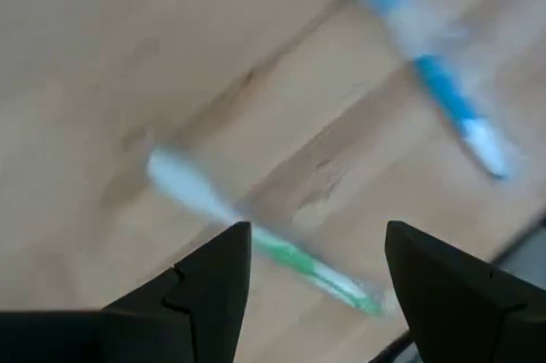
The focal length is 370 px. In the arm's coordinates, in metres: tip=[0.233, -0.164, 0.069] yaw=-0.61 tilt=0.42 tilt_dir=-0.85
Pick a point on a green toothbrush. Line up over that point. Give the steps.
Green toothbrush: pixel (179, 179)
Spot straight below the gripper: (243, 148)
Gap right in the image: about -0.030 m
Gap up in the image: about -0.009 m
Image right, in the arm's axes = (cos(yaw), sin(yaw)) = (cos(-0.61), sin(-0.61)) = (0.820, -0.573)
Image up, in the arm's axes = (-sin(yaw), cos(yaw)) = (0.573, 0.820)
Move = gap right * image right + gap up * image up = -0.030 * (0.820, -0.573) + (-0.009) * (0.573, 0.820) = (-0.030, 0.010) m
Goal = tip + move = (0.233, -0.164) + (-0.030, 0.010) = (0.203, -0.154) m
Length of the move = sqrt((-0.030)^2 + 0.010^2) = 0.032 m
Lined up before moving (within 0.02 m)? 0.032 >= 0.02, so no
